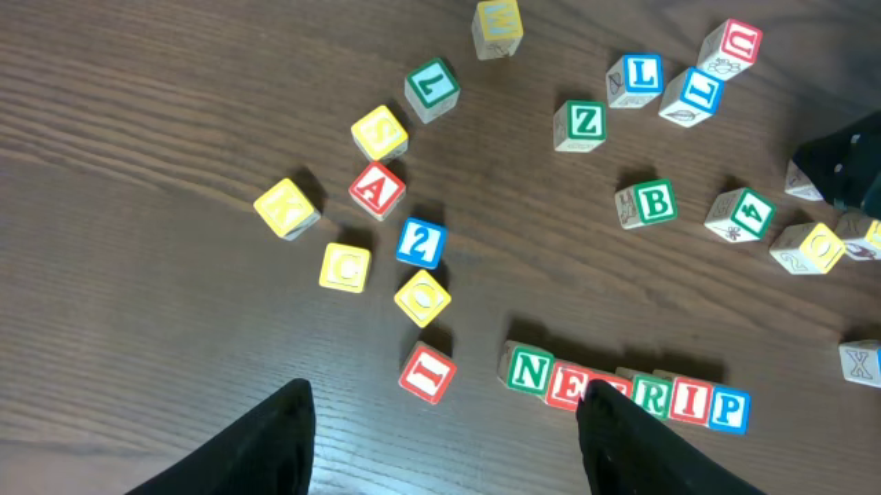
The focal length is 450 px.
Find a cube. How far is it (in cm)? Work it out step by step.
Position in the image: (741, 212)
Edges: (728, 239), (754, 191)
Apparent size = sqrt((754 - 728)^2 + (239 - 191)^2) = 55 px
True size: about 4.1 cm
Distance from the camera = focal length * true size / apparent size = 450 * 4.1 / 55 = 33.5 cm
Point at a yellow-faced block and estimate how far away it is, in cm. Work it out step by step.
Position in the image: (423, 300)
Edges: (407, 314), (438, 283)
Apparent size = sqrt((438 - 407)^2 + (314 - 283)^2) = 44 px
True size: about 3.0 cm
Distance from the camera = focal length * true size / apparent size = 450 * 3.0 / 44 = 30.7 cm
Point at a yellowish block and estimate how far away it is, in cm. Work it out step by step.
Position in the image: (289, 213)
Edges: (268, 225), (303, 196)
Apparent size = sqrt((303 - 268)^2 + (225 - 196)^2) = 45 px
True size: about 3.0 cm
Distance from the camera = focal length * true size / apparent size = 450 * 3.0 / 45 = 30.0 cm
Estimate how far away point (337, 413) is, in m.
0.326
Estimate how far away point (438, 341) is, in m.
0.336
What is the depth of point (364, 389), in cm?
32.9
